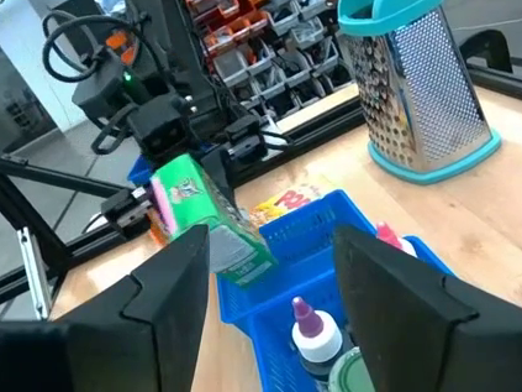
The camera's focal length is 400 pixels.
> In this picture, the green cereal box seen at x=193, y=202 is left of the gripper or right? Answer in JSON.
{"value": "left"}
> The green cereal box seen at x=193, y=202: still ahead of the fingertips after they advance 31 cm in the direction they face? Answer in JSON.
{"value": false}
